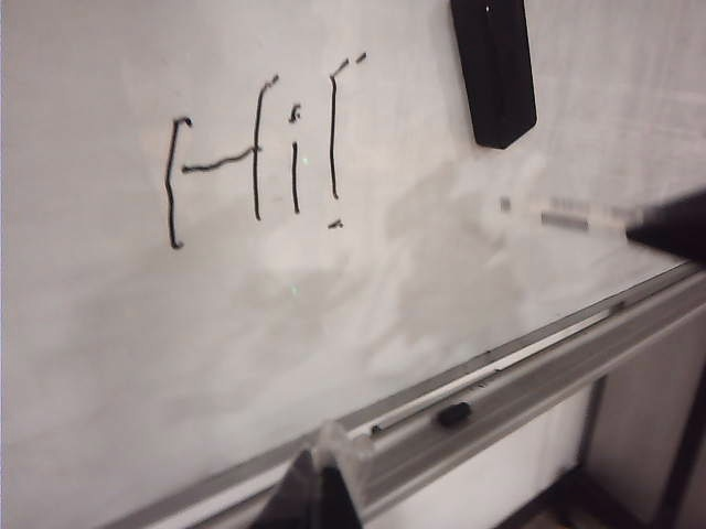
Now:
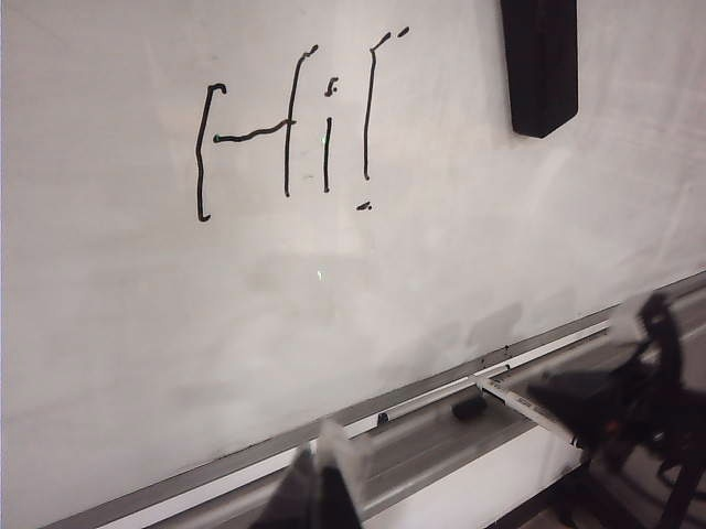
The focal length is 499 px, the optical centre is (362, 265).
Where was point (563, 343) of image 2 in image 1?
[545, 344]
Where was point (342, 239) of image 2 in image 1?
[316, 257]
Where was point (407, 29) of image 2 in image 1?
[364, 55]
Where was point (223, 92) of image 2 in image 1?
[188, 125]
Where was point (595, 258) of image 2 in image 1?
[569, 260]
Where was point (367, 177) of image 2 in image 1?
[337, 197]
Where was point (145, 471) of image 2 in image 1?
[134, 496]
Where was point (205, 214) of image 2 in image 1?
[178, 241]
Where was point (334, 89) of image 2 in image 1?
[298, 116]
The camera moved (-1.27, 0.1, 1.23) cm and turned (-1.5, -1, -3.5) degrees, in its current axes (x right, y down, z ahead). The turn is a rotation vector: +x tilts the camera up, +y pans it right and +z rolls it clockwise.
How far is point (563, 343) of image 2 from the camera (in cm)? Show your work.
In image 1: (545, 344)
Lens distortion: small
Corrected for the turn = (545, 344) rotated by (1.5, 1, 3.5) degrees = (549, 342)
Disparity in x = 549 − 563 = -14 px
Pixels from centre = 549 − 362 = 187 px
Depth = (focal length × move right − pixels from centre × move ahead) ÷ disparity = (499 × (-1.27) − 187 × 1.23) ÷ (-14) = (-633.73 − 230.01) ÷ (-14) = -863.74 ÷ (-14) = 61.7 cm
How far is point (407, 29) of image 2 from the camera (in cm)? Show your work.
In image 1: (364, 55)
Lens distortion: small
Corrected for the turn = (364, 55) rotated by (1.5, 1, 3.5) degrees = (386, 40)
Disparity in x = 386 − 407 = -21 px
Pixels from centre = 386 − 362 = 24 px
Depth = (focal length × move right − pixels from centre × move ahead) ÷ disparity = (499 × (-1.27) − 24 × 1.23) ÷ (-21) = (-633.73 − 29.52) ÷ (-21) = -663.25 ÷ (-21) = 31.6 cm
